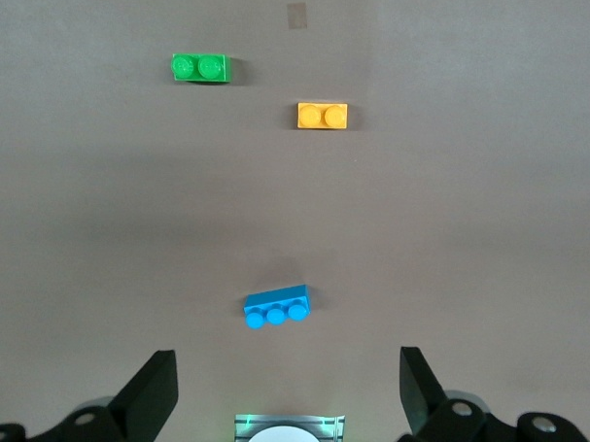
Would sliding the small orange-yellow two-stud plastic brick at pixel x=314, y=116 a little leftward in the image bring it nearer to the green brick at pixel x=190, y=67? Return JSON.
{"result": "yes"}
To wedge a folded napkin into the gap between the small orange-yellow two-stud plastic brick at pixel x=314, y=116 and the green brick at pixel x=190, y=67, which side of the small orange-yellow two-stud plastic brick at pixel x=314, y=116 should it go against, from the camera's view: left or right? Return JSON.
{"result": "left"}
